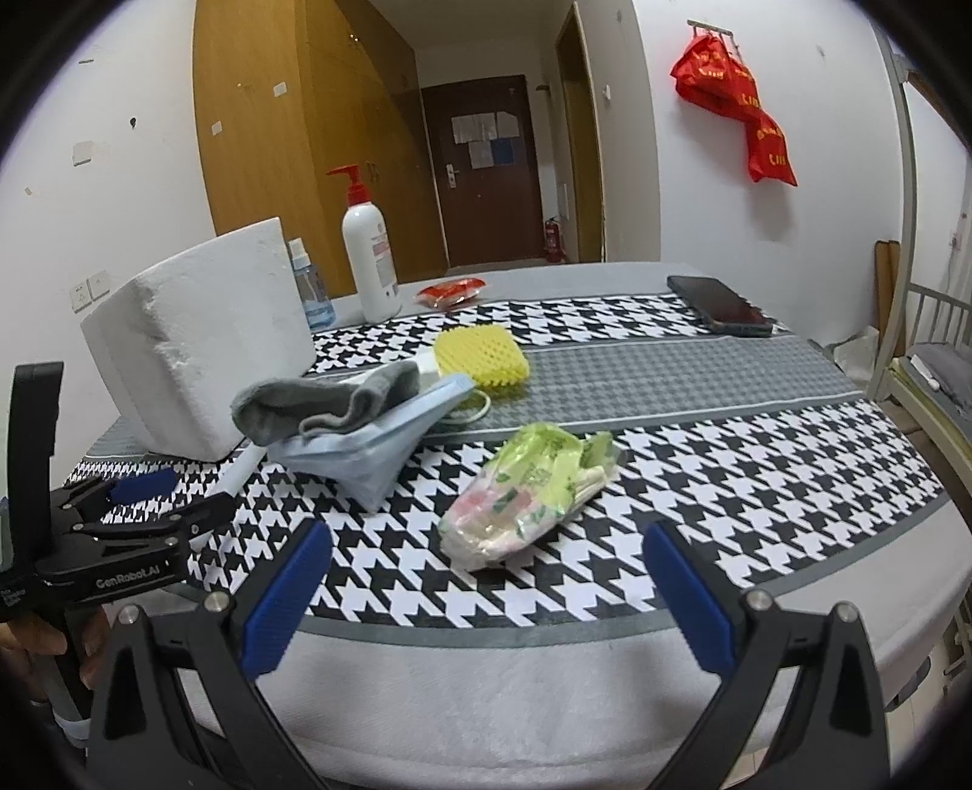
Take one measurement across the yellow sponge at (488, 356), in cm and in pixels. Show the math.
Real span ≈ 6.5 cm
Edges: (436, 361), (522, 353)
Span in the image = √((522 - 436)² + (361 - 353)²) = 86 px
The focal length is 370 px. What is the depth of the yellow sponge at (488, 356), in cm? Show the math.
Depth = focal length × real span / span in the image = 370 × 6.5 / 86 = 28.0 cm
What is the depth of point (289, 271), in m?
0.306
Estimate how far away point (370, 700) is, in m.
0.105
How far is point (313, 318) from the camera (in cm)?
45.7
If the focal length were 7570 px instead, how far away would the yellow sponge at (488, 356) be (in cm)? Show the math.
Depth = focal length × real span / span in the image = 7570 × 6.5 / 86 = 572.2 cm
